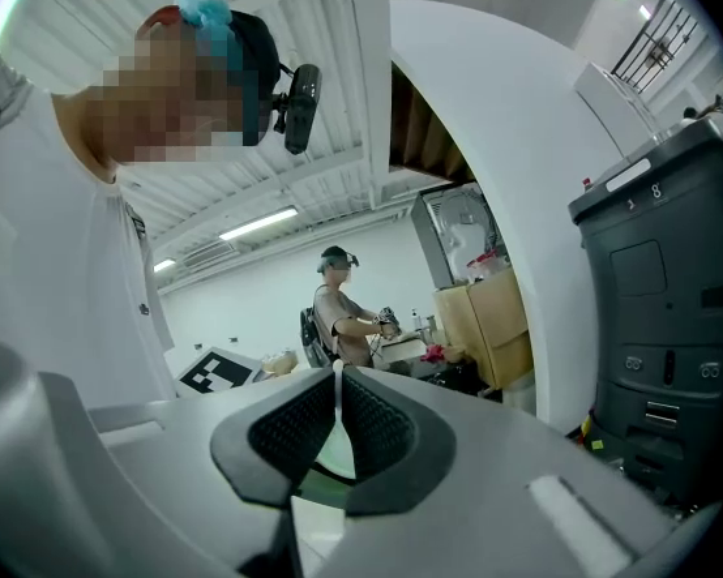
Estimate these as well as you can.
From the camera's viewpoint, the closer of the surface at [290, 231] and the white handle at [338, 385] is the white handle at [338, 385].
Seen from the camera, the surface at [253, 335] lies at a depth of 3.16 meters.
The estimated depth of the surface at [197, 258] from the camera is 2.73 meters.
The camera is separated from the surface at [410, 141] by 1.64 meters.
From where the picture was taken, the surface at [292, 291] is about 3.19 meters away.
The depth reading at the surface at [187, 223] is 1.96 meters.
